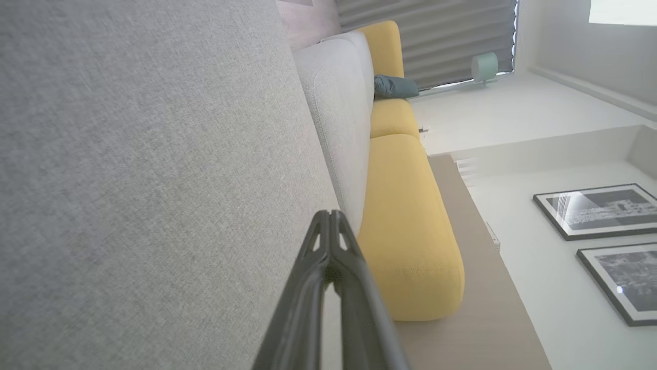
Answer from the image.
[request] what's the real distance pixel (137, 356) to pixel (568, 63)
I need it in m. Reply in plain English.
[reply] It comes to 3.88m.
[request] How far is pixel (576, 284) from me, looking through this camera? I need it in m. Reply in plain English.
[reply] Maybe 1.15m.
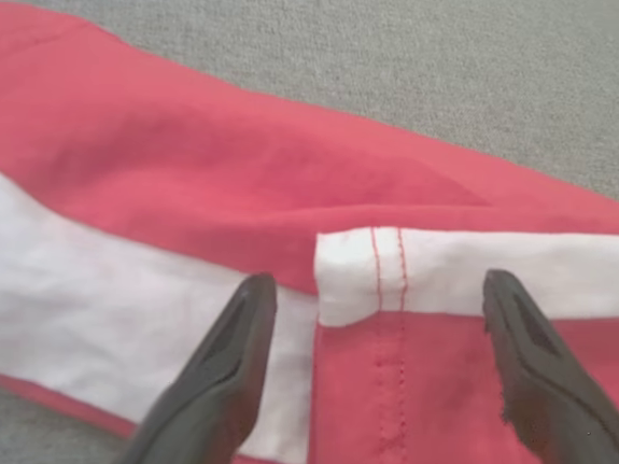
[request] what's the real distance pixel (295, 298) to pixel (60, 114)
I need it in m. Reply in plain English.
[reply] It comes to 0.06m.
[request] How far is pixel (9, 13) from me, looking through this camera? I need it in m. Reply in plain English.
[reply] Maybe 0.13m.
